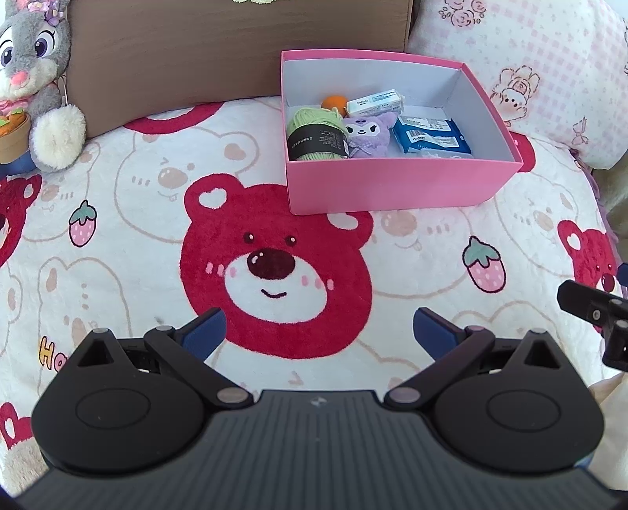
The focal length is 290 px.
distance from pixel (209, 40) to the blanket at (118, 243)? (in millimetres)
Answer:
They're about 320 mm apart.
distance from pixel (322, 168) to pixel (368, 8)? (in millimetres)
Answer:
They're about 267 mm apart.
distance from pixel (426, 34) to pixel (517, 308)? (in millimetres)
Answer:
They're about 432 mm apart.
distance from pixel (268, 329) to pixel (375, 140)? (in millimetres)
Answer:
They're about 272 mm apart.
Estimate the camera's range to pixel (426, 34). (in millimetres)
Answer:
Somewhere near 357 mm.
